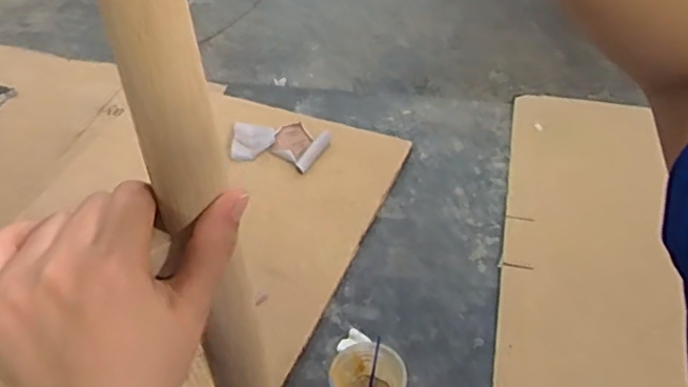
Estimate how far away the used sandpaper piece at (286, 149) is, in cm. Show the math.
Edge pixels: (233, 126), (329, 145)
Actual size ~ 23.4 cm
Size in pixels = sqrt((329 - 233)**2 + (145 - 126)**2) = 98 px
Focal length ~ 600 px
Depth = focal length * actual size / size in pixels = 600 * 23.4 / 98 = 143.3 cm
